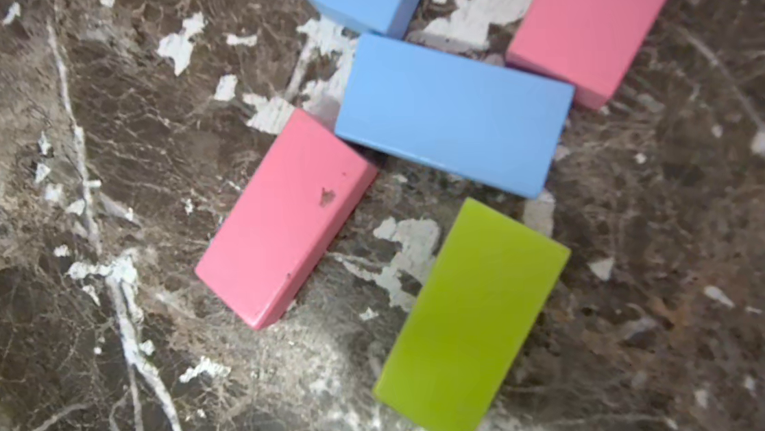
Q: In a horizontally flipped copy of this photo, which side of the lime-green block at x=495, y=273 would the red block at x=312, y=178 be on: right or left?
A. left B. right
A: B
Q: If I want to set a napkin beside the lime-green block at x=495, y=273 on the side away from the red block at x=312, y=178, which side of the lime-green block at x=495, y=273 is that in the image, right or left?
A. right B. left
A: A
